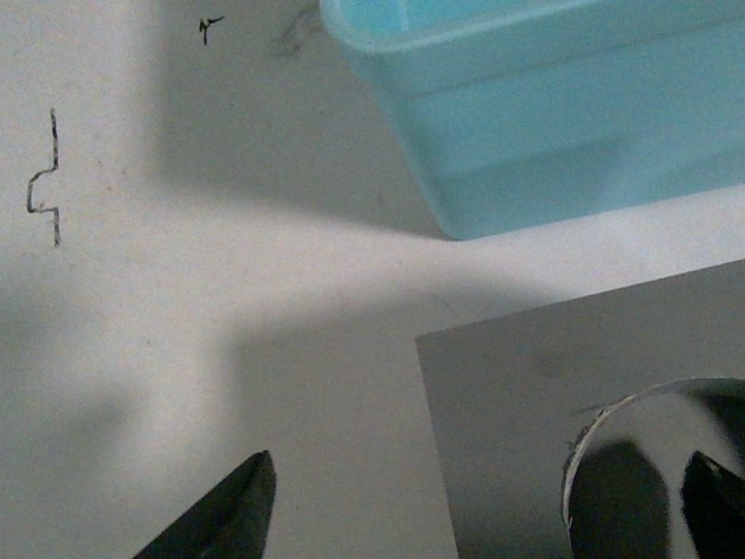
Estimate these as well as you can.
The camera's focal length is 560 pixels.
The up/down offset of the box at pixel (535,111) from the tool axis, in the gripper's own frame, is 5 cm up.
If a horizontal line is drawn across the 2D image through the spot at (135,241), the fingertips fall below it.
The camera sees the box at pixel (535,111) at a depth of 13 cm.
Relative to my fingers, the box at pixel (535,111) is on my right.
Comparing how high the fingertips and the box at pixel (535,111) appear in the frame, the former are lower.
